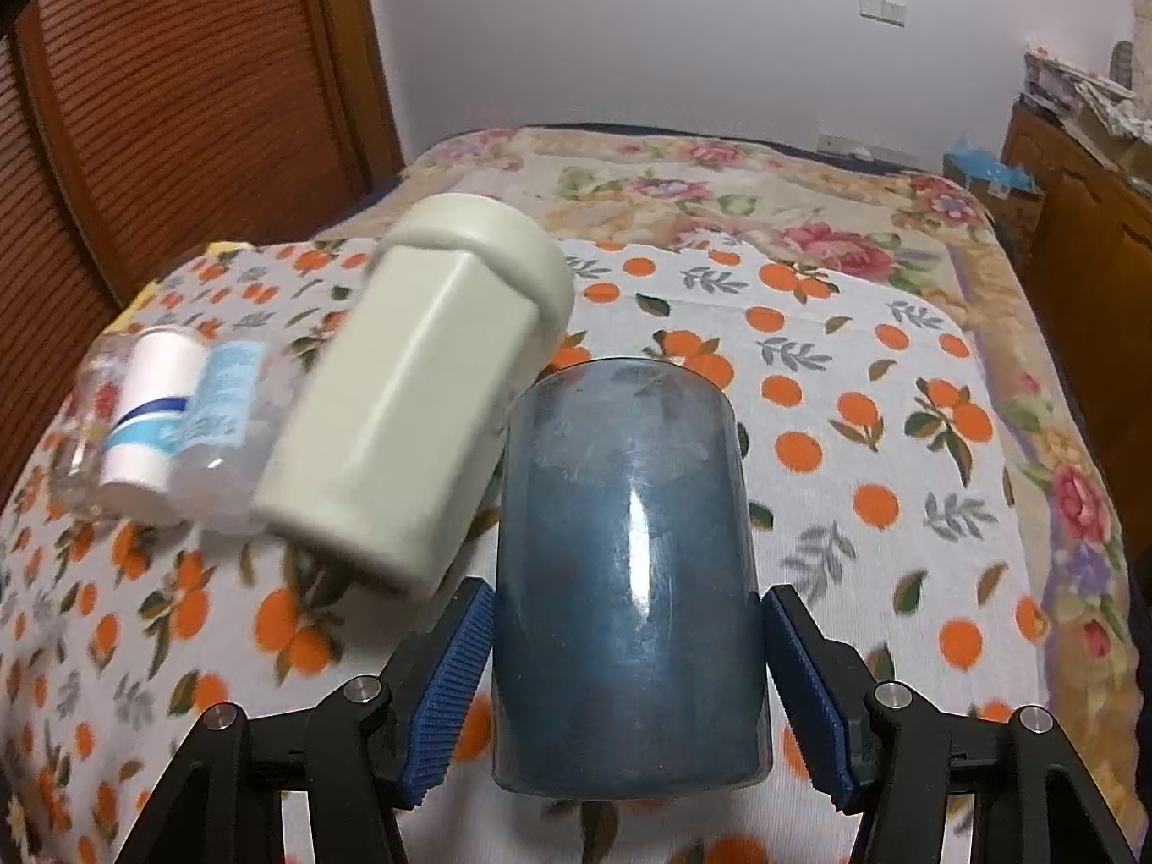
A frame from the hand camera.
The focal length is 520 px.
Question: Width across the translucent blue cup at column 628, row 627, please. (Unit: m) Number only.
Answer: 0.058

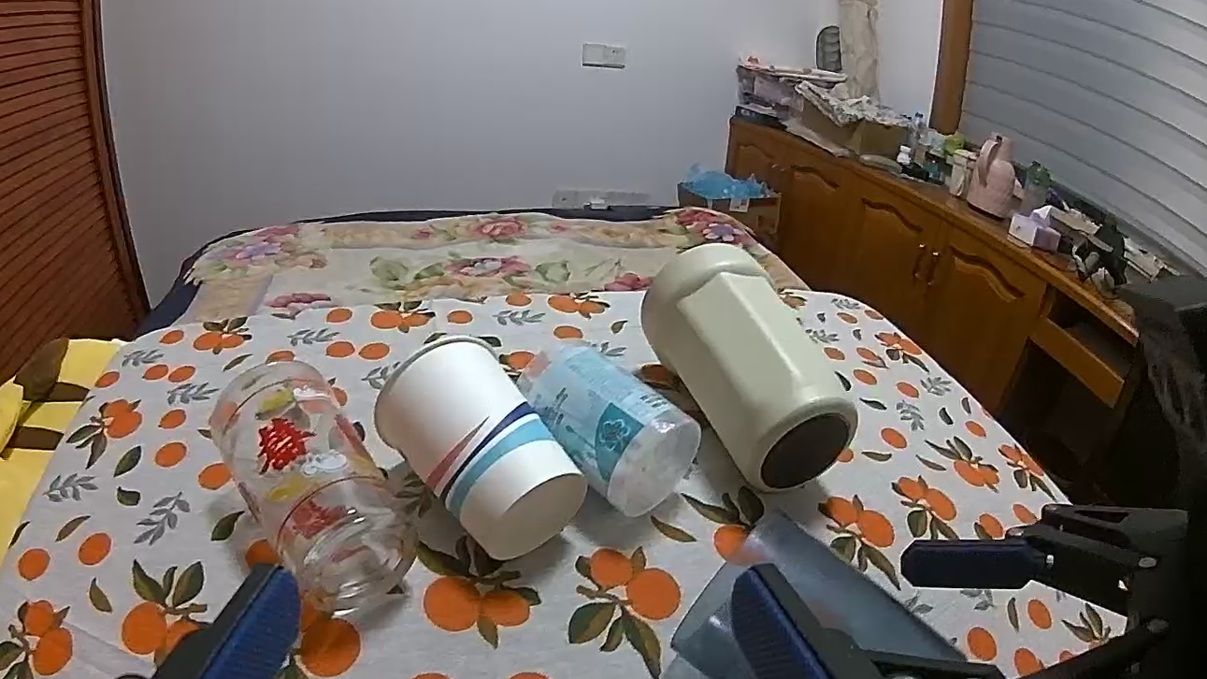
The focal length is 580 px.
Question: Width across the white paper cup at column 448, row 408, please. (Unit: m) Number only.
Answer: 0.055

